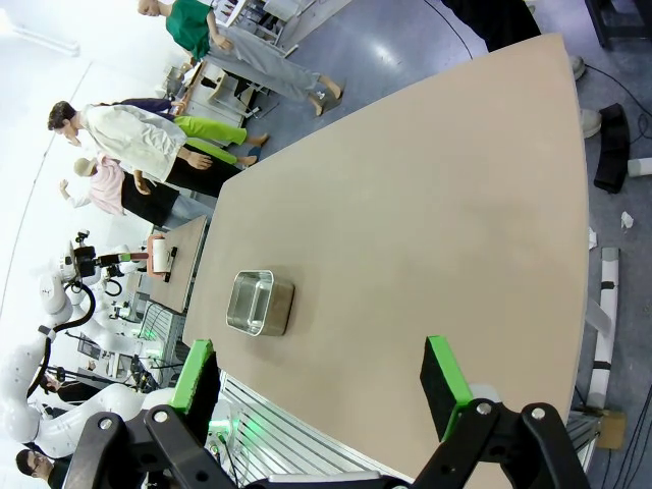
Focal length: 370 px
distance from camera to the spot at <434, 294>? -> 44.4 centimeters.
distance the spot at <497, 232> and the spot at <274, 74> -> 242.3 centimeters.
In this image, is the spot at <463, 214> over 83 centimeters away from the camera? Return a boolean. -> False
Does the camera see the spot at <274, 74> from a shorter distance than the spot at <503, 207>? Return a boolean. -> False
